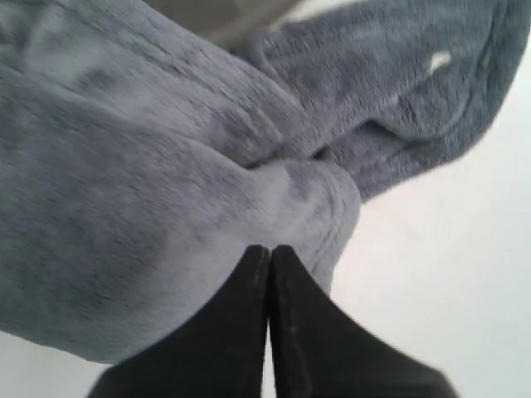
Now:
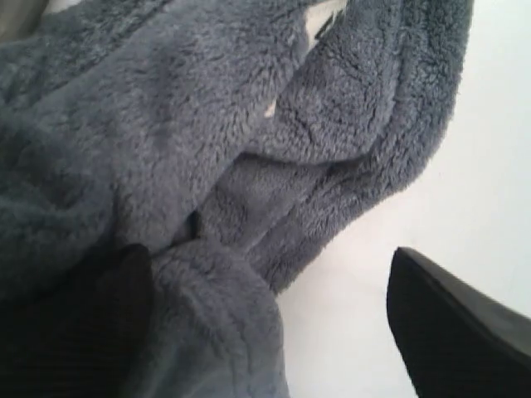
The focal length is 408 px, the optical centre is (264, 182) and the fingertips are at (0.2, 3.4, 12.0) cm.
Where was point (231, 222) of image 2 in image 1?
[344, 156]
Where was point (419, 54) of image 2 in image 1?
[481, 93]
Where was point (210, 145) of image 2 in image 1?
[364, 106]
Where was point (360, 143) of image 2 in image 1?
[439, 128]
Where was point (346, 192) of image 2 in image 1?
[413, 160]
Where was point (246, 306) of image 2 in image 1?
[349, 198]
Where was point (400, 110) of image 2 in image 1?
[465, 117]
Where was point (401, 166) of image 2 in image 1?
[456, 148]
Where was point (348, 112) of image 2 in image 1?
[437, 111]
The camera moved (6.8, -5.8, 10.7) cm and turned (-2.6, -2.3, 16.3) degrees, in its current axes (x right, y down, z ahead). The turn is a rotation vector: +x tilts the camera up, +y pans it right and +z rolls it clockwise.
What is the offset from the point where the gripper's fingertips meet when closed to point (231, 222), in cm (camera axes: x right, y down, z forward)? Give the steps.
Match in image 1: (344, 156)
Lens distortion: small
With the camera's turn undone = (344, 156) rotated by (2.6, 2.3, -16.3) degrees = (348, 113)
Shift in x = 348 - 231 = 117 px
Pixels from centre = 348 - 264 = 84 px
Depth = (focal length * move right - pixels from centre * move ahead) / shift = (408 * 6.8 - 84 * 10.7) / 117 = (2774.4 - 898.8) / 117 = 1875.6 / 117 = 16.0 cm
Right of the camera = (x - centre x) * depth / focal length = (231 - 264) * 16.0 / 408 = -1.3 cm
Down from the camera = (y - centre y) * depth / focal length = (222 - 182) * 16.0 / 408 = 1.6 cm
Offset = (right, down, depth) - fingertips = (-1.3, 1.6, 16.0) - (0.2, 3.4, 12.0) = (-1.5, -1.8, 4.0) cm
Between the fingers? no
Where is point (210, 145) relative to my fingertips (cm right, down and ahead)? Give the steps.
Match in image 1: (364, 106)
Lens distortion: small
With the camera's turn undone = (364, 106) rotated by (2.6, 2.3, -16.3) degrees = (354, 58)
Shift in x = 354 - 210 = 144 px
Pixels from centre = 354 - 264 = 90 px
Depth = (focal length * move right - pixels from centre * move ahead) / shift = (408 * 6.8 - 90 * 10.7) / 144 = (2774.4 - 963) / 144 = 1811.4 / 144 = 12.6 cm
Right of the camera = (x - centre x) * depth / focal length = (210 - 264) * 12.6 / 408 = -1.7 cm
Down from the camera = (y - centre y) * depth / focal length = (145 - 182) * 12.6 / 408 = -1.1 cm
Offset = (right, down, depth) - fingertips = (-1.7, -1.1, 12.6) - (0.2, 3.4, 12.0) = (-1.9, -4.5, 0.6) cm
Between the fingers? no
